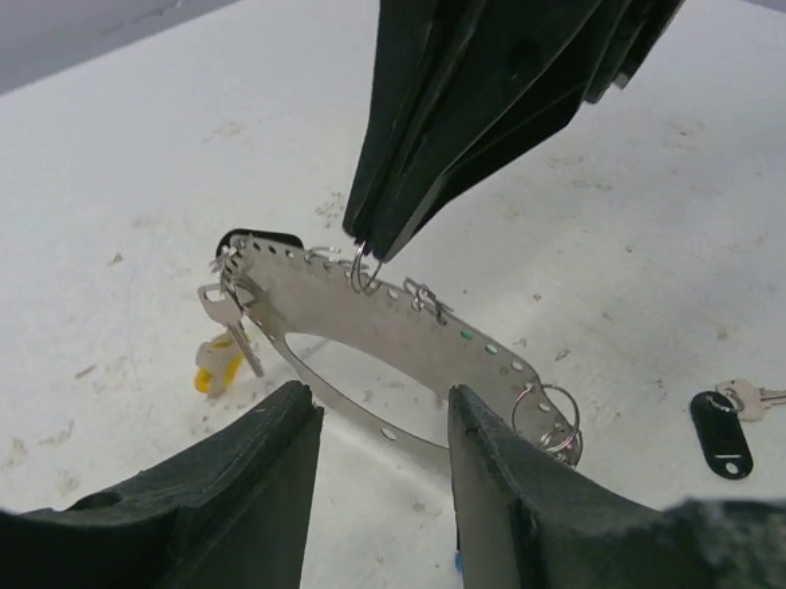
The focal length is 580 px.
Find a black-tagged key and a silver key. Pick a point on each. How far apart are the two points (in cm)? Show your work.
Black-tagged key: at (711, 407), depth ≈ 30.6 cm
Silver key: at (750, 398), depth ≈ 31.0 cm
Gap in the image plane ≈ 2.4 cm
Depth gap = 31.0 - 30.6 = 0.4 cm
Total distance = sqrt(gap in the image plane^2 + depth gap^2) = sqrt(2.4^2 + 0.4^2) = 2.4 cm
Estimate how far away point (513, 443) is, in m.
0.10
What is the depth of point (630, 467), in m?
0.29
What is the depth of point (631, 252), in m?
0.38
